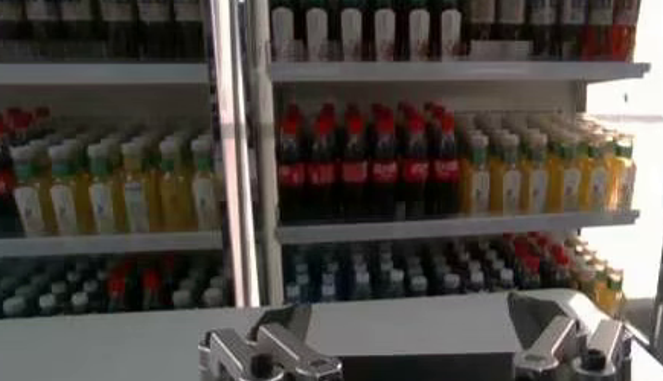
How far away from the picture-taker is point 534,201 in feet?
2.945

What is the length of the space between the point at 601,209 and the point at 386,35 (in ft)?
1.669

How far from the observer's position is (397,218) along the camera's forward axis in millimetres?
921

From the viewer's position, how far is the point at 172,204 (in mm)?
918

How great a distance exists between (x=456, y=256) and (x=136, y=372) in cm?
69.4

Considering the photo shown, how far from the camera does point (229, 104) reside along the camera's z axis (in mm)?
883

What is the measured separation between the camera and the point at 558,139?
902mm

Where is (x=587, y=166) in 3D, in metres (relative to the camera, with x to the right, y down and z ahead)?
(0.467, -0.044, 0.869)

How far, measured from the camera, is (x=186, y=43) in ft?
2.973

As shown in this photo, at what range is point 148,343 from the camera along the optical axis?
1.765 ft

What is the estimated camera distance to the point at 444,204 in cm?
92.9

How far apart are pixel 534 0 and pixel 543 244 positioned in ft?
1.626

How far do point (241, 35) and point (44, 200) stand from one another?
42.0 cm

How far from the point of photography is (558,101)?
106.3 centimetres

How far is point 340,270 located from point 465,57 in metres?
0.468

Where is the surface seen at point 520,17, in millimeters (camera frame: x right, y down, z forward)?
(321, -294, 828)

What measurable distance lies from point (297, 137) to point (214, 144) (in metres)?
0.141

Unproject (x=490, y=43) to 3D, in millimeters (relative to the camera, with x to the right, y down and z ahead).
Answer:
(273, -253, 845)
